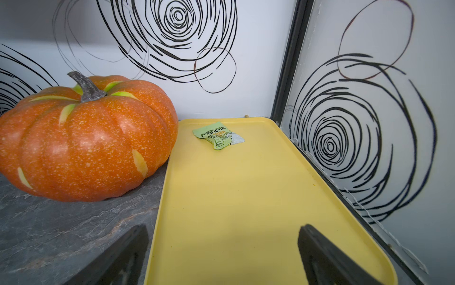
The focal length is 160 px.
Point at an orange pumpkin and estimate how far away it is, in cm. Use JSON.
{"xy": [83, 146], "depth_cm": 17.3}
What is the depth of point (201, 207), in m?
0.234
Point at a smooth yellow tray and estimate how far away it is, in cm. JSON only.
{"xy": [242, 194], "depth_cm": 25.6}
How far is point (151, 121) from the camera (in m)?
0.211
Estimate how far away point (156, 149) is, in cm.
21.8
